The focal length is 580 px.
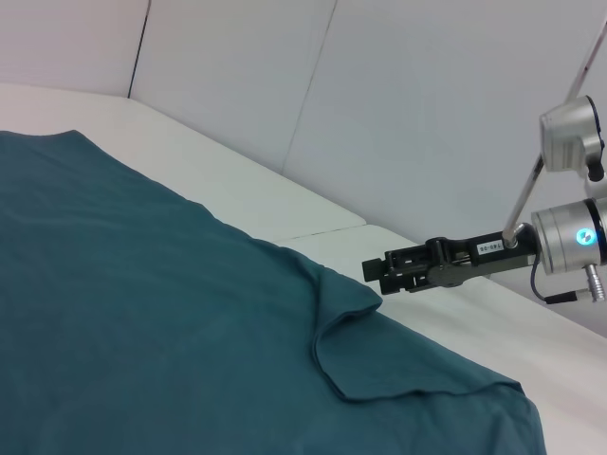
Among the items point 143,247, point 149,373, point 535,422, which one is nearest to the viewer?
point 149,373

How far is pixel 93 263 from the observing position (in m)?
0.481

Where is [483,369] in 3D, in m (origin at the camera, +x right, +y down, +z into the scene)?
(0.163, 0.121, 0.511)

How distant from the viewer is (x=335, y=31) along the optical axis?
910mm

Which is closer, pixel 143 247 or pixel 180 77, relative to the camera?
pixel 143 247

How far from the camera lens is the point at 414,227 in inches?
34.60

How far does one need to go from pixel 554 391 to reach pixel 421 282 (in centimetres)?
15.9

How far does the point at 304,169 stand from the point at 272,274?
1.401 feet

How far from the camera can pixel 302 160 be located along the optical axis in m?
0.974

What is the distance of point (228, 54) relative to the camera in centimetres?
102.4

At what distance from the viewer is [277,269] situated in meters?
0.588

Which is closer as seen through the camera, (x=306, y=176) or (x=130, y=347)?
(x=130, y=347)

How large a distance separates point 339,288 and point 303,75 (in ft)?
1.607

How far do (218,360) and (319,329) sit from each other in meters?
0.112

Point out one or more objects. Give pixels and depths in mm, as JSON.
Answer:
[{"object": "white wall", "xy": [446, 104], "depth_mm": 832}]

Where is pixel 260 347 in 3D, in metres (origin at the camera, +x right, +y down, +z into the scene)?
(-0.028, 0.089, 0.443)

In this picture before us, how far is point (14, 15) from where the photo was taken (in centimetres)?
90.7

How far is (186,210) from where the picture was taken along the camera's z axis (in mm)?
658
